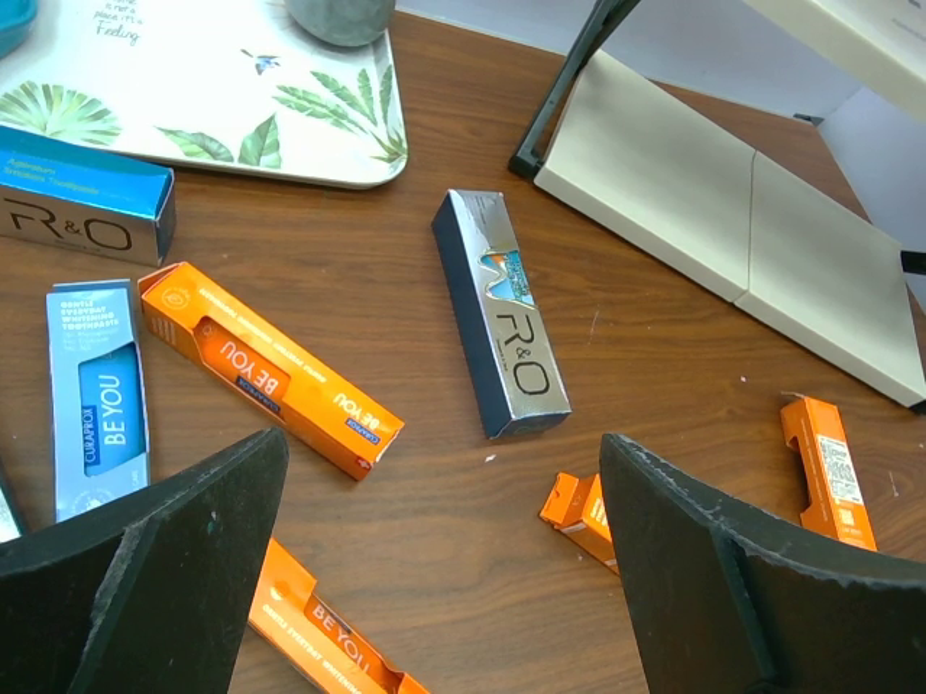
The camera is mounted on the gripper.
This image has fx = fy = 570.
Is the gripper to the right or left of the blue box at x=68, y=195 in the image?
right
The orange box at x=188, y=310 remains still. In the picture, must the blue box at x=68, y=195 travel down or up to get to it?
down
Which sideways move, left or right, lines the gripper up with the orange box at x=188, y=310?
left
